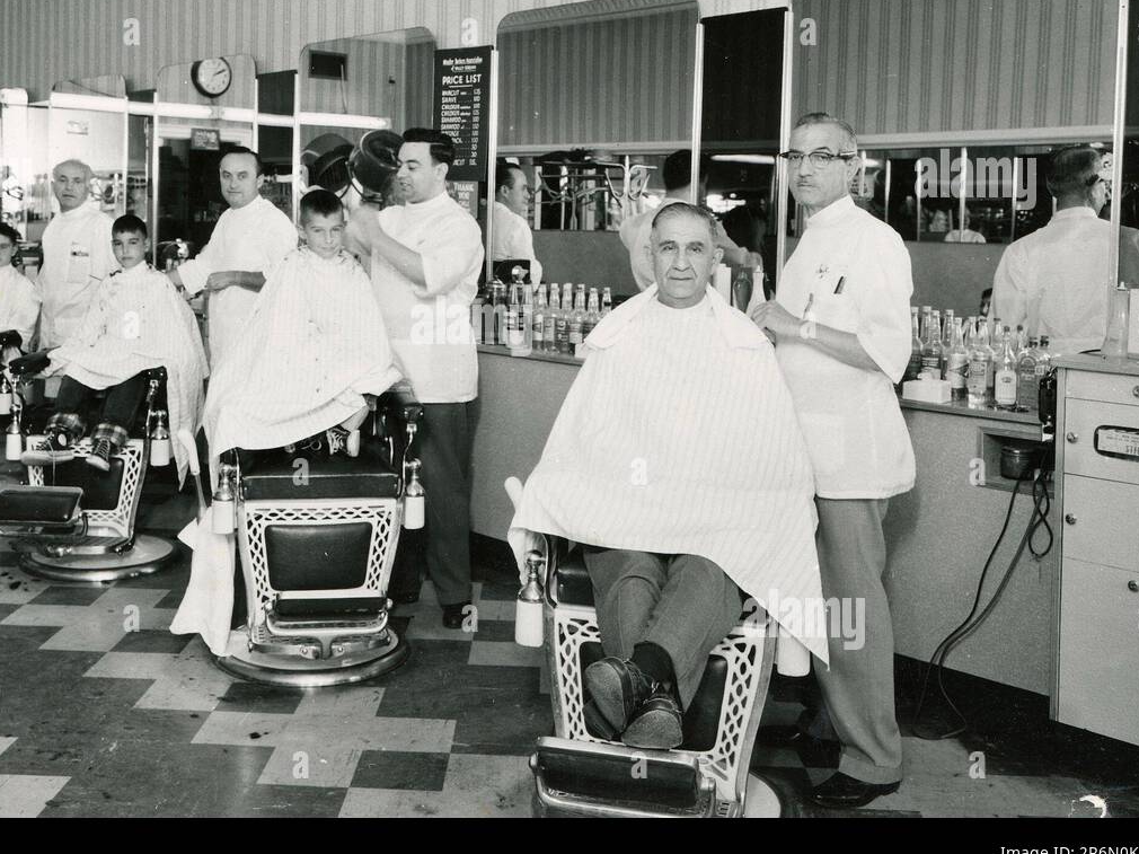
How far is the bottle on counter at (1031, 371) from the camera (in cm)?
269.5
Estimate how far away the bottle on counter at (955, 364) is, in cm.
285.9
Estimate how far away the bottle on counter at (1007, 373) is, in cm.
269.3
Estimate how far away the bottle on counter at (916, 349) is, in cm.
294.7
